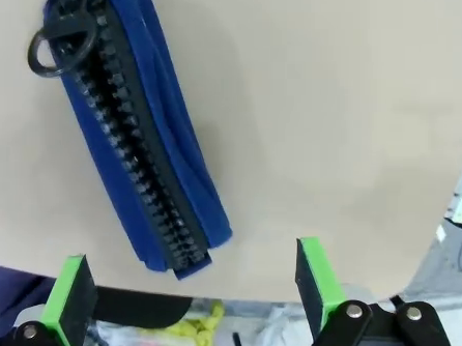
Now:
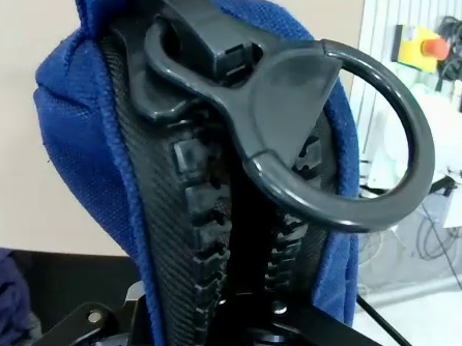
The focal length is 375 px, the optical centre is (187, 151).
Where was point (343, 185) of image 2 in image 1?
on the gripper
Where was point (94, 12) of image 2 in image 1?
on the gripper
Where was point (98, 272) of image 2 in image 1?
hidden
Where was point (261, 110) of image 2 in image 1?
moved
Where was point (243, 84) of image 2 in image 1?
moved
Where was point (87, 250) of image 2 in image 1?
[171, 289]
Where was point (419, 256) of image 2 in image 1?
[458, 269]
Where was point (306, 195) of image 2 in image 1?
moved
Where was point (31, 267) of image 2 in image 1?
hidden
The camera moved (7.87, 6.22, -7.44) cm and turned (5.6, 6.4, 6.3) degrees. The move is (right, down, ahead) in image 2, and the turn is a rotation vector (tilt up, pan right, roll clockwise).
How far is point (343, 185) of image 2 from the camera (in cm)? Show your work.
Match in image 1: it moves with the camera, so can't triangulate
Depth by eye ~ 8.5 cm
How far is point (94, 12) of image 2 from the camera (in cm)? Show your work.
Match in image 1: it moves with the camera, so can't triangulate
Depth by eye ~ 7.8 cm
